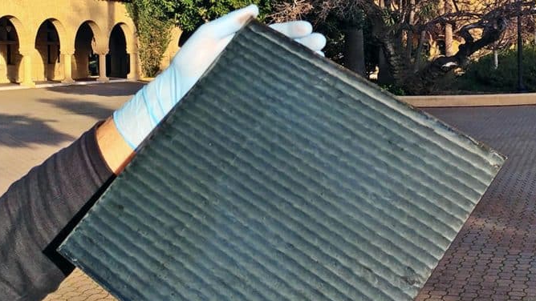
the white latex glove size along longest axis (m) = 0.2
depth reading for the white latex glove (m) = 1.4
